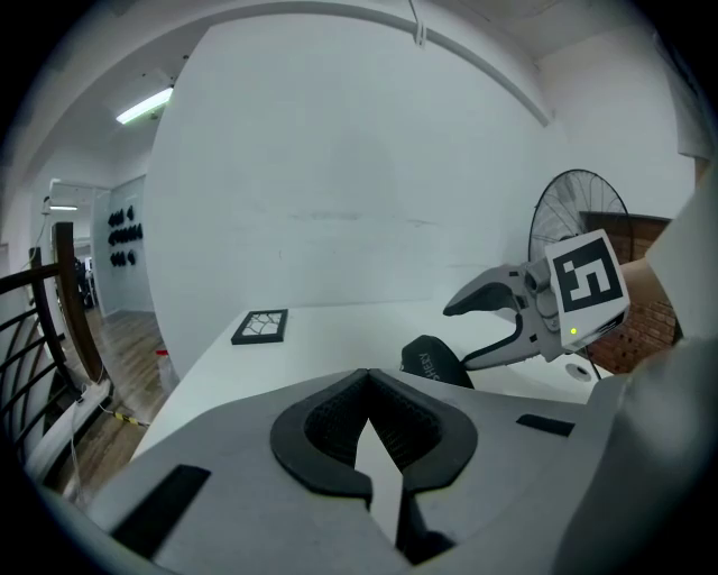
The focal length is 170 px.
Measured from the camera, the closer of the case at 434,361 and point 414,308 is the case at 434,361.
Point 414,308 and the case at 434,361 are 380 millimeters apart.
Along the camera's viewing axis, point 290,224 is 450 millimeters out.
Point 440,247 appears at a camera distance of 592 millimeters.
